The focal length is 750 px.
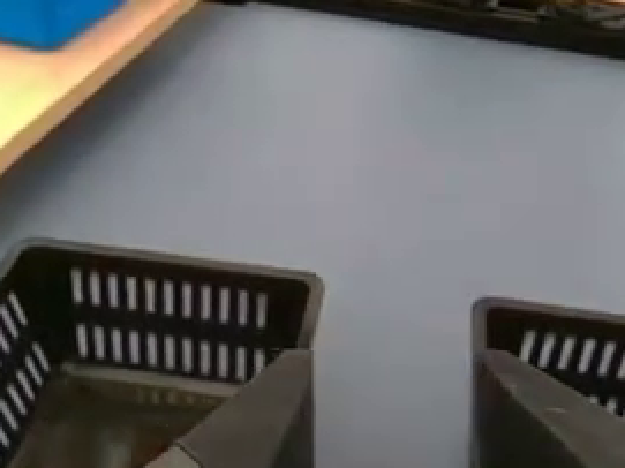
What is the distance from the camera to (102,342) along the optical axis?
0.285 metres

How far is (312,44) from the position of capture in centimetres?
54.4

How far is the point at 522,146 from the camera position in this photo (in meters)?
0.447

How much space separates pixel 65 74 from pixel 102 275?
167 millimetres

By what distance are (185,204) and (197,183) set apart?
20 mm

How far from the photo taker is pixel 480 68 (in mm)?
528

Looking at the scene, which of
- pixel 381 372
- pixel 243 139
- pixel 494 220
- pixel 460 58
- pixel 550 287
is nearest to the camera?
pixel 381 372

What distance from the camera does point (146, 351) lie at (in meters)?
0.284

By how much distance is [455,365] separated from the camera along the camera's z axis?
0.305 m

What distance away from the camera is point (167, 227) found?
1.211ft

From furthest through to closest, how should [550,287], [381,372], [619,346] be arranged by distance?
[550,287], [381,372], [619,346]

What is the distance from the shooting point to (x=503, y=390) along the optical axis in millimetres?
89

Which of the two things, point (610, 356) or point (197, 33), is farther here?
point (197, 33)

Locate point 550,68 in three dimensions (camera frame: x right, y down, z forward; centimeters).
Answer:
(16.9, -11.8, 53.3)

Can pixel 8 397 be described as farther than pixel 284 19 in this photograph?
No

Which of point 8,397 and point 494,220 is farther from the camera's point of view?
point 494,220

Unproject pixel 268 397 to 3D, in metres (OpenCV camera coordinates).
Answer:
(-0.005, 0.019, 0.087)

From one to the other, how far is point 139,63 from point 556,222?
29.5cm

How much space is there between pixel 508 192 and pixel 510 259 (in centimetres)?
5.8

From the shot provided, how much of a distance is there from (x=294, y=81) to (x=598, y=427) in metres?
0.442

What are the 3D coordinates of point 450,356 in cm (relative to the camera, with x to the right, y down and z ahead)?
(5.7, 5.1, 30.9)

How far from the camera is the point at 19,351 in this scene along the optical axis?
262 millimetres

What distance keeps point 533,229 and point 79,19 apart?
27.3cm
